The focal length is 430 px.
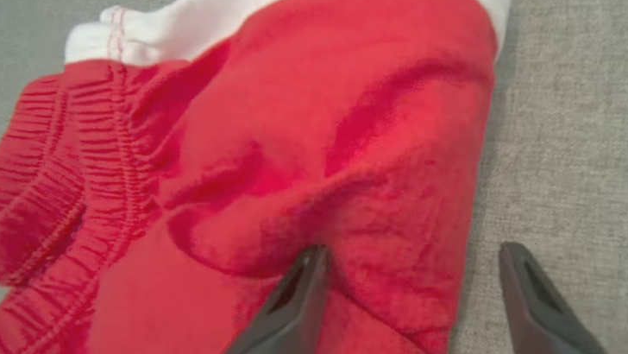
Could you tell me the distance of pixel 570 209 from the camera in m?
0.10

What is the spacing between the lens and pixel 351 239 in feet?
0.34

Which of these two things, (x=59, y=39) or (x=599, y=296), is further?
(x=59, y=39)

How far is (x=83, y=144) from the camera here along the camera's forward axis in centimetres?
14.0

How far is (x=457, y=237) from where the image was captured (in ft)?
0.33

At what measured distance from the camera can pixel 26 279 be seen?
0.466ft

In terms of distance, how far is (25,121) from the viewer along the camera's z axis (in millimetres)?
153

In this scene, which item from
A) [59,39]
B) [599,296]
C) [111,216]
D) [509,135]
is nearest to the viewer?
[599,296]

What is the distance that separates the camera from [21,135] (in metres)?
0.15

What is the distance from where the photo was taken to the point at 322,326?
0.333ft

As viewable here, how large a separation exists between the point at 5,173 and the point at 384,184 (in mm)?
121

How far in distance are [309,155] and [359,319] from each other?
1.62 inches

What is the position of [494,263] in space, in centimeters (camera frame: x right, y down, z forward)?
(4.8, 2.3, 10.6)

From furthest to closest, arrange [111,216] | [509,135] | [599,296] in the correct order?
[111,216]
[509,135]
[599,296]

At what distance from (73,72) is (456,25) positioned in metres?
0.12

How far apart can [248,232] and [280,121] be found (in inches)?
1.10

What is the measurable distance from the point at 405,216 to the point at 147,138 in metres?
0.08

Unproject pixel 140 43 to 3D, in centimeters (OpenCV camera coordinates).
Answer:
(-5.1, -4.0, 14.4)

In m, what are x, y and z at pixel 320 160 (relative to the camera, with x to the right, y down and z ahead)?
(0.002, -0.004, 0.102)

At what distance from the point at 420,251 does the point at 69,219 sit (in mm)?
110

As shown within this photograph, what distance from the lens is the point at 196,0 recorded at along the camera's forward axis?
141mm

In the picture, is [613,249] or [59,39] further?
[59,39]

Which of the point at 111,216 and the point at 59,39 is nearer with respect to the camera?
the point at 111,216
